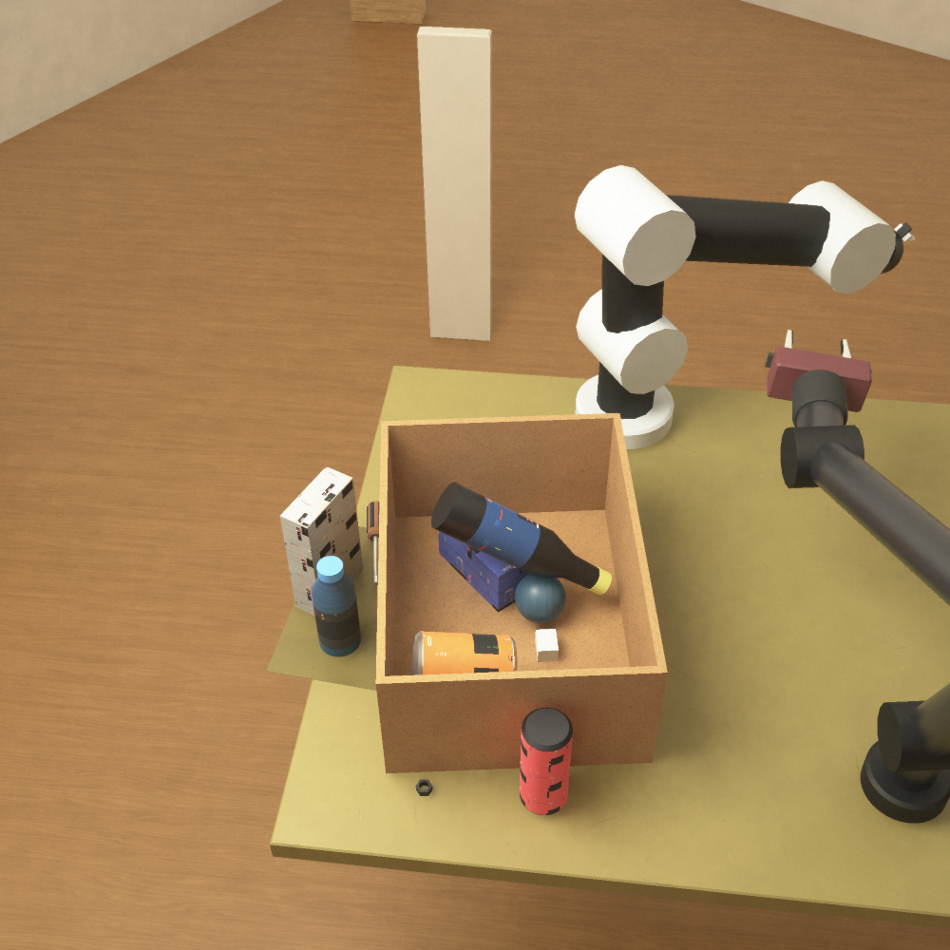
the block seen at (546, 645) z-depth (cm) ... 148
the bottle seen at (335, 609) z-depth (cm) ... 144
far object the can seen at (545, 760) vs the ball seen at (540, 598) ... ball
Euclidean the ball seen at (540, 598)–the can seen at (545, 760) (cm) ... 26
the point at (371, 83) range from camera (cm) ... 408
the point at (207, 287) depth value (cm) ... 329
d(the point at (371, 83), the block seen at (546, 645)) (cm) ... 303
